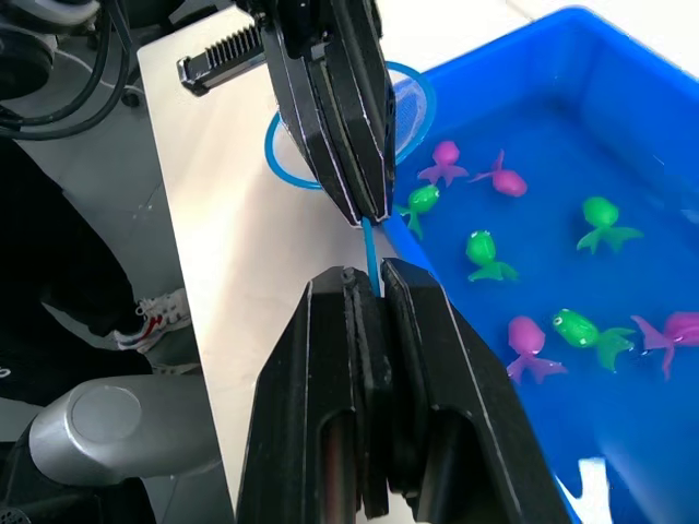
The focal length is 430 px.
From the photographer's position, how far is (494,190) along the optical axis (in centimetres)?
29.7

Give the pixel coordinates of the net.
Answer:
(413, 114)

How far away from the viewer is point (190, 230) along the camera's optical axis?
37.5 centimetres

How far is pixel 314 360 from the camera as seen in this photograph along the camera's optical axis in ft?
0.205

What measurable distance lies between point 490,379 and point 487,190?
0.846 feet

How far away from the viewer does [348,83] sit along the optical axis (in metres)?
0.117

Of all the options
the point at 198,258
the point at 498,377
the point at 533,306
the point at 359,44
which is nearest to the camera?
the point at 498,377

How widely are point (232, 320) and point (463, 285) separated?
169 millimetres

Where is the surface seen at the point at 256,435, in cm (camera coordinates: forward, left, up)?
(5.7, 1.2, -2.4)

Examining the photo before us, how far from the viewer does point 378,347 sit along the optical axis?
65 millimetres

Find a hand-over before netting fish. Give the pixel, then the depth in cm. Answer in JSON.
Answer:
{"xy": [489, 253], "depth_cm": 26.5}

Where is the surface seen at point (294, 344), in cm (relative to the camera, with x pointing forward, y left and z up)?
(6.5, 0.8, -1.3)

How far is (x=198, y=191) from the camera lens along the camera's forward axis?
0.402m

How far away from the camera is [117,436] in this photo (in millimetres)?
371

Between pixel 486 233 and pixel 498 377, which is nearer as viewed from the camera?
pixel 498 377

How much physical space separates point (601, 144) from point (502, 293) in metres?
0.139

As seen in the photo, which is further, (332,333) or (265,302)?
(265,302)

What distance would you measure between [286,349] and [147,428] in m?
0.403

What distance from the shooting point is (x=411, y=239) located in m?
0.211
